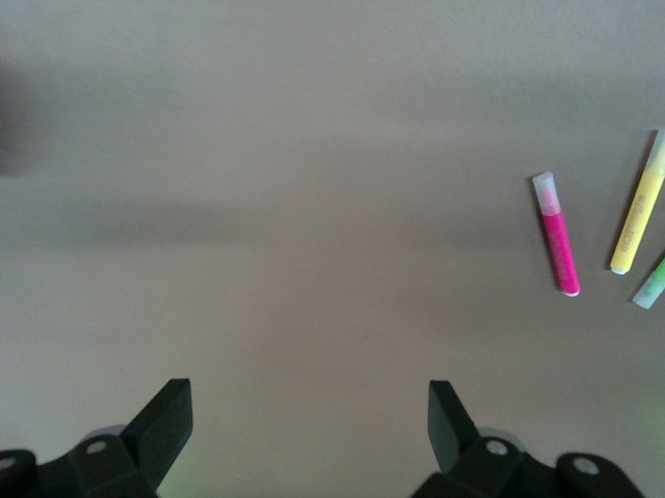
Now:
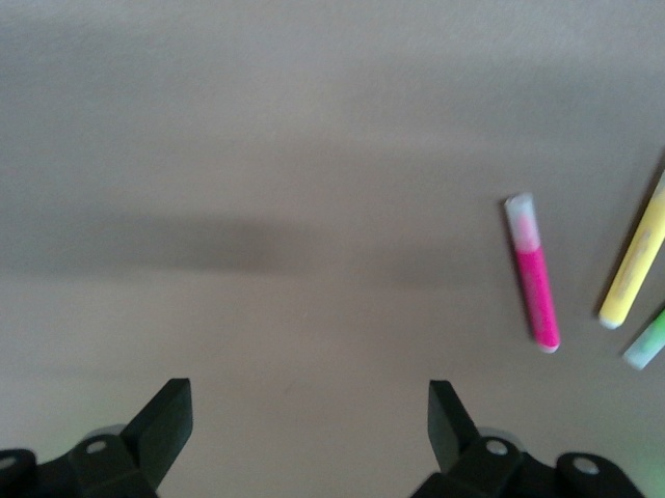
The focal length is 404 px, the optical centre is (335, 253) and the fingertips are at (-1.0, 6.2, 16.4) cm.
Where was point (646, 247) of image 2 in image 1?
[642, 209]
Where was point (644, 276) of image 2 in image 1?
[642, 232]
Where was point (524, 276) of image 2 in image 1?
[549, 235]
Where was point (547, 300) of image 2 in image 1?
[568, 254]
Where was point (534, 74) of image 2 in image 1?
[543, 83]
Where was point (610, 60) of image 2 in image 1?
[604, 73]
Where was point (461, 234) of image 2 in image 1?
[500, 205]
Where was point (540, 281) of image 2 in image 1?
[562, 239]
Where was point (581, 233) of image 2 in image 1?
[591, 201]
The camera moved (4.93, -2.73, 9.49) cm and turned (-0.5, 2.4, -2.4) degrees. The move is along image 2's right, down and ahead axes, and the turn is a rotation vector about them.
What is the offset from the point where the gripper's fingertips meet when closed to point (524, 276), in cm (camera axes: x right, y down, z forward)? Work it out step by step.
Match in image 1: (549, 235)
Lens distortion: small
With the camera's turn undone = (549, 235) rotated by (0.5, -2.4, 2.4) degrees = (528, 240)
Shift in y = 240 - 276 = -36 px
Pixels from centre = 240 - 253 = -13 px
Depth = (focal length * move down - pixels from centre * move ahead) / shift = (404 * (-2.73) - (-13) * 9.49) / (-36) = (-1102.92 - (-123.37)) / (-36) = -979.55 / (-36) = 27.2 cm
Right of the camera = (x - centre x) * depth / focal length = (524 - 335) * 27.2 / 404 = 12.7 cm
Down from the camera = (y - centre y) * depth / focal length = (276 - 253) * 27.2 / 404 = 1.5 cm
Offset = (right, down, depth) - fingertips = (12.7, 1.5, 27.2) - (-1.0, 6.2, 16.4) = (13.7, -4.7, 10.8) cm
If I closed now, would that point be between the fingertips? no
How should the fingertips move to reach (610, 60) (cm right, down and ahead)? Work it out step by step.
Match in image 1: (604, 73)
Lens distortion: small
With the camera's turn undone = (604, 73) rotated by (0.5, -2.4, 2.4) degrees = (588, 84)
Shift in y = 84 - 60 = 24 px
Pixels from centre = 84 - 253 = -169 px
Depth = (focal length * move down - pixels from centre * move ahead) / shift = (404 * (-2.73) - (-169) * 9.49) / 24 = (-1102.92 - (-1603.81)) / 24 = 500.89 / 24 = 20.9 cm
Right of the camera ≈ 14.4 cm
Down from the camera ≈ -10.1 cm
Offset = (right, down, depth) - fingertips = (14.4, -10.1, 20.9) - (-1.0, 6.2, 16.4) = (15.4, -16.3, 4.5) cm
If I closed now, would that point be between the fingertips? no
